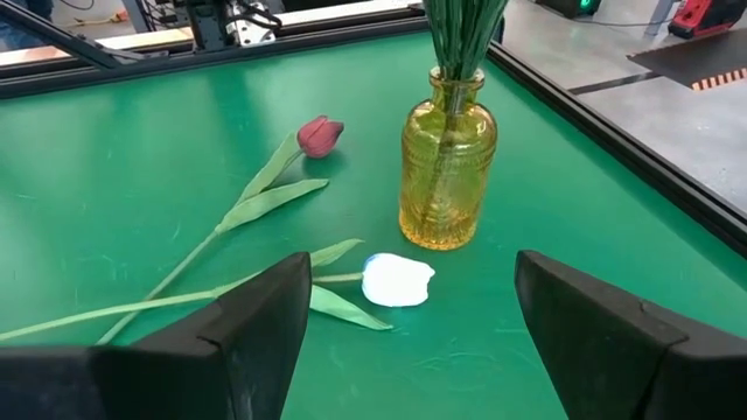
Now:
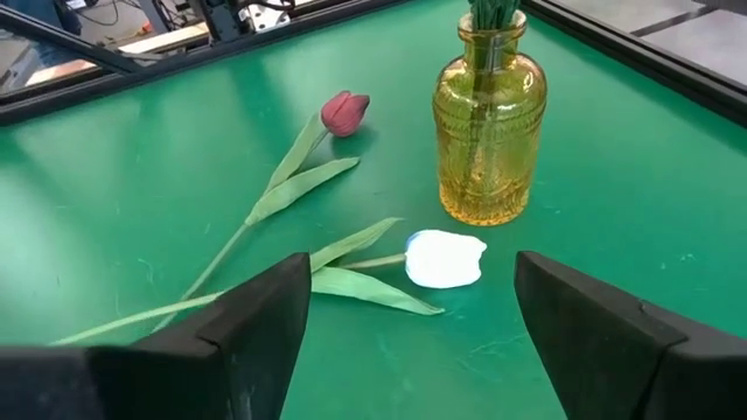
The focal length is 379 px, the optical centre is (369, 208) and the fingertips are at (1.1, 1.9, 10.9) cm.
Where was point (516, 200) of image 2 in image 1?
[463, 229]
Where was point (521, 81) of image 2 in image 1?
[476, 125]
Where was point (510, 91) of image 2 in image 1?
[467, 133]
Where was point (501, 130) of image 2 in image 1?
[456, 163]
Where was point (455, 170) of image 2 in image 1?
[415, 196]
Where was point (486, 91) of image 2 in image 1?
[447, 130]
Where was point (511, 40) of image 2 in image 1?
[471, 91]
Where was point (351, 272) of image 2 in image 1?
[312, 286]
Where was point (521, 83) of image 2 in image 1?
[476, 127]
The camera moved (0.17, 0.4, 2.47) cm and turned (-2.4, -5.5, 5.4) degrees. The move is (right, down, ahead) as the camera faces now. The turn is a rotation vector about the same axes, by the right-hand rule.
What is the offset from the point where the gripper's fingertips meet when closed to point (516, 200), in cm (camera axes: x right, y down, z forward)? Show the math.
Match in image 1: (463, 229)
Lens distortion: small, but the shift is too small to rely on once the turn is undone
Estimated depth ≈ 24.5 cm
Right of the camera = (x - centre x) × depth / focal length = (516 - 369) × 24.5 / 379 = 9.5 cm
Down from the camera = (y - centre y) × depth / focal length = (200 - 208) × 24.5 / 379 = -0.5 cm
From the fingertips = (right, down, depth) - fingertips = (9.5, -0.5, 24.5) - (1.1, 1.9, 10.9) = (8.4, -2.4, 13.6) cm
Between the fingers? no
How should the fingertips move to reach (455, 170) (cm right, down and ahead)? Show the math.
Match in image 1: (415, 196)
Lens distortion: small
Without the rotation = (415, 196) rotated by (2.4, 5.5, -5.4) degrees = (450, 174)
Disparity in x = 450 - 455 = -5 px, too small to triangulate
Estimated depth ≈ 23.6 cm
Right of the camera = (x - centre x) × depth / focal length = (455 - 369) × 23.6 / 379 = 5.4 cm
Down from the camera = (y - centre y) × depth / focal length = (170 - 208) × 23.6 / 379 = -2.4 cm
From the fingertips = (right, down, depth) - fingertips = (5.4, -2.4, 23.6) - (1.1, 1.9, 10.9) = (4.3, -4.3, 12.7) cm
Between the fingers? no
